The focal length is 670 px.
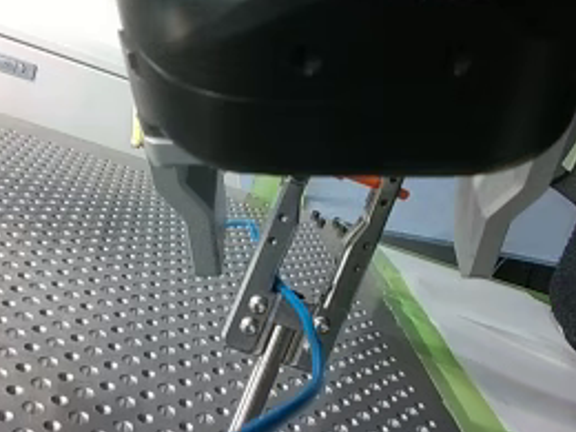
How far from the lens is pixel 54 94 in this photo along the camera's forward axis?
46.79 inches

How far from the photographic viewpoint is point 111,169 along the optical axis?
71.7 cm

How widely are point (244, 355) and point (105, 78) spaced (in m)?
0.898

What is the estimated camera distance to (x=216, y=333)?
1.415 feet

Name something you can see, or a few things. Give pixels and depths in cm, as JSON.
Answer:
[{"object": "thin upright metal post", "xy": [253, 406], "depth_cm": 19.6}]

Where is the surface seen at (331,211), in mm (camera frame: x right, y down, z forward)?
(58, -6, 897)

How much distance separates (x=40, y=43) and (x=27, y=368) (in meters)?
0.963

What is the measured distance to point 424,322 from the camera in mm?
604

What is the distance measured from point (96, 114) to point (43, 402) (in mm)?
971

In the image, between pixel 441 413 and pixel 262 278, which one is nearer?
pixel 262 278

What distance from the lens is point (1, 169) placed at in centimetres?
58.9

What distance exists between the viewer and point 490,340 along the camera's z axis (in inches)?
25.62

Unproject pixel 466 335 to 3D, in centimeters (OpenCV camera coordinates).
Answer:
(16.7, 11.2, 63.0)

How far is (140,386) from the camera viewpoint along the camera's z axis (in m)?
0.343

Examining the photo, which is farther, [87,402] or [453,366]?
[453,366]

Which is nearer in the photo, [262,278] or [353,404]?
[262,278]

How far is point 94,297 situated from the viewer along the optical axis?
0.417 meters

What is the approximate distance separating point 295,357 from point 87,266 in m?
0.297
